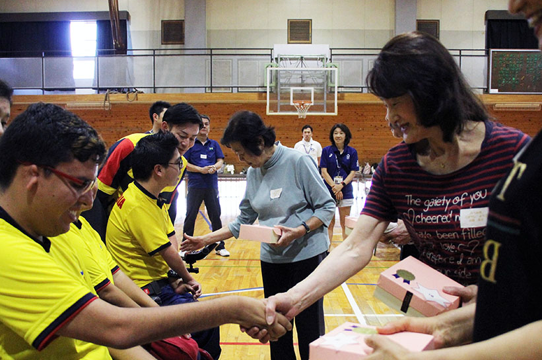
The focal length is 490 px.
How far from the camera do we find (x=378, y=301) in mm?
4744

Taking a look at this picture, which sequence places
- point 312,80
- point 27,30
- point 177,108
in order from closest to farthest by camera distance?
point 177,108
point 312,80
point 27,30

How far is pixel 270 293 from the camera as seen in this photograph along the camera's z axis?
2.90 metres

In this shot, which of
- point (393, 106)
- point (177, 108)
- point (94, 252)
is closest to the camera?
point (393, 106)

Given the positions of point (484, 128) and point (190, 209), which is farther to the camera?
point (190, 209)

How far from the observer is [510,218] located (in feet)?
2.48

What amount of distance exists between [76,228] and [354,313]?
315 centimetres

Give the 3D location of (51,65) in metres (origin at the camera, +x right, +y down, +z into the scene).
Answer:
(-5.49, -2.85, 12.18)

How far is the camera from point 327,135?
44.6 ft

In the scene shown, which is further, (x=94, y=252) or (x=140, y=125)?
(x=140, y=125)

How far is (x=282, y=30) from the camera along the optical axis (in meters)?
13.6

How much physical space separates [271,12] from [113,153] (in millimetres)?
11356

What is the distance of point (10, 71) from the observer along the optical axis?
1223cm

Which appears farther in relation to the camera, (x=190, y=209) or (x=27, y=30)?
(x=27, y=30)

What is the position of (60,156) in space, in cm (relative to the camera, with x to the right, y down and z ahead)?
(-56, -6, 129)

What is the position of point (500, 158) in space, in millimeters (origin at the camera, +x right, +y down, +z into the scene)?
(648, -59, 1395)

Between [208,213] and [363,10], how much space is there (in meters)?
9.28

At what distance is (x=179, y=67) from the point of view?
12517mm

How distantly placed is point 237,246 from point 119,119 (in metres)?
7.42

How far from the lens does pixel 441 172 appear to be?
1.48 meters

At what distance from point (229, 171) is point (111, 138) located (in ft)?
12.2

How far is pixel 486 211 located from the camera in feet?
4.49

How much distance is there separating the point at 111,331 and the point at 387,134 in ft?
42.7
